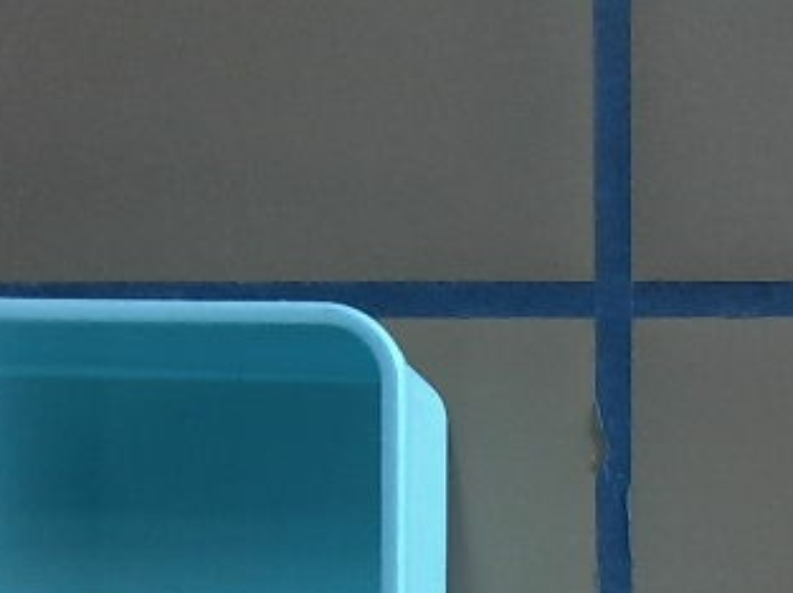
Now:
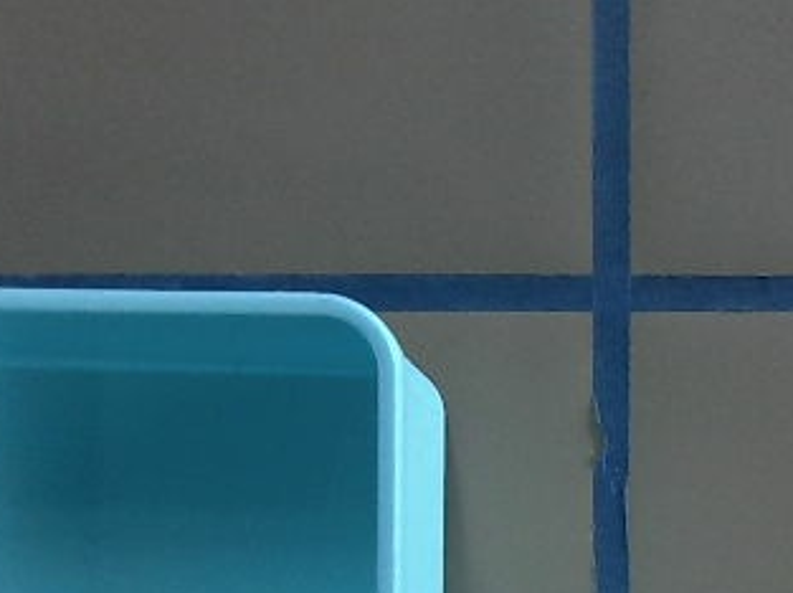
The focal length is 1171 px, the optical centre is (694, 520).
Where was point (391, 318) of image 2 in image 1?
[393, 325]
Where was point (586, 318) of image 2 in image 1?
[588, 324]
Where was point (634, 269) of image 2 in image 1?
[636, 275]
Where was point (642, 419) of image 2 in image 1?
[644, 425]
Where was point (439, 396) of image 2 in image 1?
[442, 403]
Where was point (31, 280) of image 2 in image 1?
[33, 287]
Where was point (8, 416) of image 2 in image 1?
[11, 424]
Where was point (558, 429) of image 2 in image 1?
[560, 435]
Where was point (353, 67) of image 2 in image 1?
[354, 74]
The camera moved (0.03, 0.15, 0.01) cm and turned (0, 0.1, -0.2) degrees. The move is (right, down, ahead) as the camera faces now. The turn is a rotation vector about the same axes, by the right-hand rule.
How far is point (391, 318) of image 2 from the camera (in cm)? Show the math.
In image 1: (393, 325)
Lens distortion: small
Corrected for the turn = (393, 325) rotated by (0, -0.1, 0.2) degrees = (392, 324)
Parallax in y = 324 - 318 = 6 px, too small to triangulate
Estimated depth: about 32.5 cm
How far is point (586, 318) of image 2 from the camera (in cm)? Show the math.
In image 1: (588, 324)
Lens distortion: small
Corrected for the turn = (588, 324) rotated by (0, -0.1, 0.2) degrees = (587, 324)
Parallax in y = 324 - 318 = 6 px, too small to triangulate
Estimated depth: about 32.6 cm
